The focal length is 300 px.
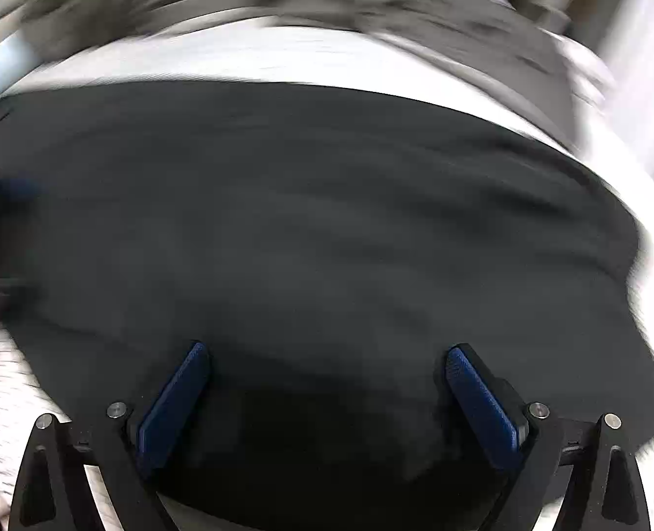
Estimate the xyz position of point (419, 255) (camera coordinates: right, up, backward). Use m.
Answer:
(0.043, 0.005, -0.136)

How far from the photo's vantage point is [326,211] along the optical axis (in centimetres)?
14.4

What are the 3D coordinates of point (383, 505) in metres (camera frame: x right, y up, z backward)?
(0.020, -0.085, -0.080)

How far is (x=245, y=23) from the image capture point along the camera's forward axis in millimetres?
397

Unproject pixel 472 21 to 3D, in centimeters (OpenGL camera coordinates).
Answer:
(32.7, 54.5, -44.4)

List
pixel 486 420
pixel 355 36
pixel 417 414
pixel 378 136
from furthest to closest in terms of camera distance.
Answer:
pixel 355 36
pixel 378 136
pixel 417 414
pixel 486 420

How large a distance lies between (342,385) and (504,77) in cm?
46.9

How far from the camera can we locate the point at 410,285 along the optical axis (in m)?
0.128

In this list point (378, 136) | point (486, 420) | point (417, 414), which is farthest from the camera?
point (378, 136)

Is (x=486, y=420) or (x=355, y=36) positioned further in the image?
(x=355, y=36)

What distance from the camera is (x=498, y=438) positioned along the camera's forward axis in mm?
63

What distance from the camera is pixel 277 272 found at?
4.96 inches

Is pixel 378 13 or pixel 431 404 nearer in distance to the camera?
pixel 431 404

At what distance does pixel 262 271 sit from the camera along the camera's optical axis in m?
0.126

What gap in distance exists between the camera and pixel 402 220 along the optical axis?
145 millimetres

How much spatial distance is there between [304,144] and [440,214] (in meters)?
0.087

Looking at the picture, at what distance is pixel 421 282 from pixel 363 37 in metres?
0.487

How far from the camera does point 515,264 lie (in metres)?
0.136

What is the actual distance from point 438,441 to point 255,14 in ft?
2.175

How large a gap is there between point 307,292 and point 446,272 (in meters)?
0.065

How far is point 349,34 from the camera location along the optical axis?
15.95 inches

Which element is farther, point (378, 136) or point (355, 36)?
point (355, 36)

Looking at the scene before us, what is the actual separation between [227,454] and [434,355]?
0.090 meters
